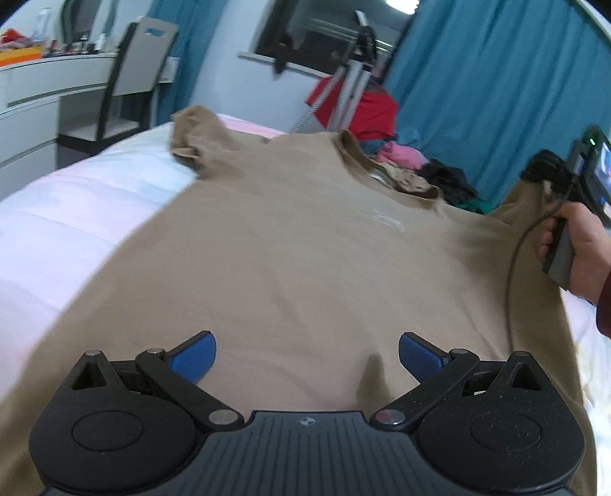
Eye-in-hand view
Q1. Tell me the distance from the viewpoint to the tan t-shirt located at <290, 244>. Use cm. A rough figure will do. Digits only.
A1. 24

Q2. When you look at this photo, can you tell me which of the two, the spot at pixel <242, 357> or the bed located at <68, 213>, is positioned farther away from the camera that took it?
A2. bed located at <68, 213>

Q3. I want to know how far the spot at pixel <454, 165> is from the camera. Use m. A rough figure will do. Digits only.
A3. 1.44

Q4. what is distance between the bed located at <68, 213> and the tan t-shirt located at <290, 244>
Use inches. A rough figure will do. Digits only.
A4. 8

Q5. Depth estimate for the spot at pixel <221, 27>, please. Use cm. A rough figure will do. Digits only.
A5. 120

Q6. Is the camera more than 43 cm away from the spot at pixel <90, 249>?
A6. No.

